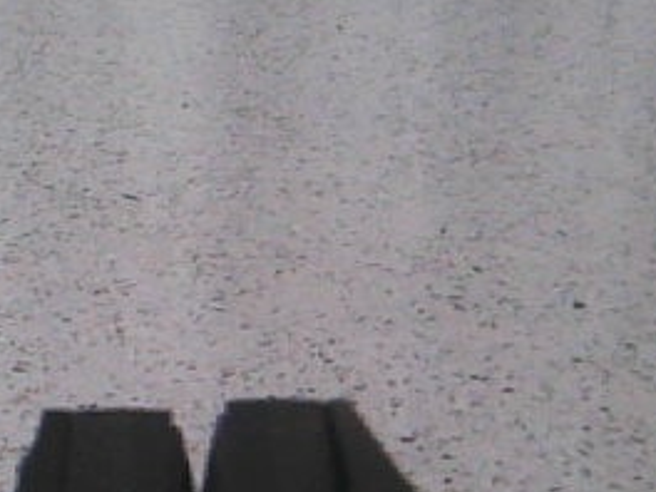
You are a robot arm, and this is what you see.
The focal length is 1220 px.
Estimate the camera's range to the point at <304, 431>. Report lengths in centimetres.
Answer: Around 10.4 centimetres
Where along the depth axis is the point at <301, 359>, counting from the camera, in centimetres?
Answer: Around 28.7 centimetres
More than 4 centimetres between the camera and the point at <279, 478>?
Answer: Yes
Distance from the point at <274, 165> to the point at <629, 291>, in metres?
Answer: Around 0.111 metres
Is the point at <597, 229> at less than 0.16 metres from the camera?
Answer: No
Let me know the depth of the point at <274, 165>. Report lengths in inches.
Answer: Around 14.8 inches
